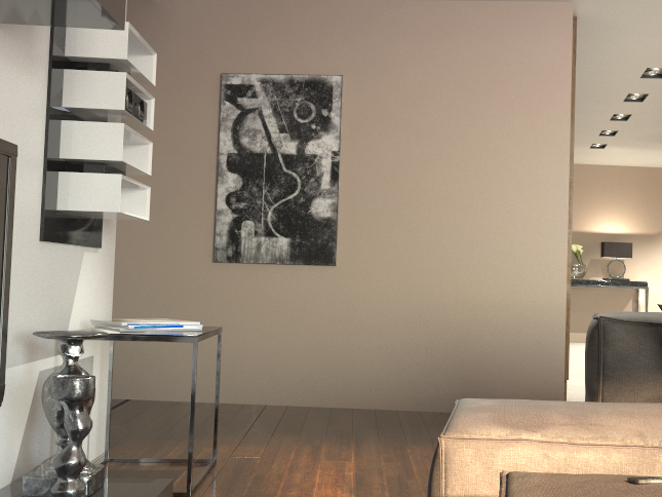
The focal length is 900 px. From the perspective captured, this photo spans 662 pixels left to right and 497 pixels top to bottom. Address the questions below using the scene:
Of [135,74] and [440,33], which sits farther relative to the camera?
[440,33]

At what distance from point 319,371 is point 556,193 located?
1790mm

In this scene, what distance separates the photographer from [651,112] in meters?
8.51

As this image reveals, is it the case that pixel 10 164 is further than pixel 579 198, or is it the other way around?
pixel 579 198

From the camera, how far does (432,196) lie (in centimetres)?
544

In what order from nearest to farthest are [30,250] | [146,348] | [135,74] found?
[30,250] < [135,74] < [146,348]

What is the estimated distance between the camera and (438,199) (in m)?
5.43

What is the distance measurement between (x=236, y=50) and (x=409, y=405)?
95.3 inches

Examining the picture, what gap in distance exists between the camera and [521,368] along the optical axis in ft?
17.4

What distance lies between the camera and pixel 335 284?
5530mm

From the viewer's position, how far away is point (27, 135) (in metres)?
3.01

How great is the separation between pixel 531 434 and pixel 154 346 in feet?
12.4

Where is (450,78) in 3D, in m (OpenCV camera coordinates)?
(0.73, -1.04, 5.45)

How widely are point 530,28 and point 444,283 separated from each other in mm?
1637

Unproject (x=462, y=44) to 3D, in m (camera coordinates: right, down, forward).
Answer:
(0.80, -1.24, 5.44)

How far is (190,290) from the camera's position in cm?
570

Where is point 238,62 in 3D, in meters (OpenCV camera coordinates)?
(-0.56, -1.16, 5.70)

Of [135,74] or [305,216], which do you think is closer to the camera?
[135,74]

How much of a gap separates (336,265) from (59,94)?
254 cm

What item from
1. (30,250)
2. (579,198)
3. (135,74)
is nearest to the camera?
(30,250)

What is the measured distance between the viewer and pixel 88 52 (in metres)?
3.30

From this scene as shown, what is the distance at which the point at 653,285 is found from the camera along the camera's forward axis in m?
12.3

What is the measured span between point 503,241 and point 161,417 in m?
2.18
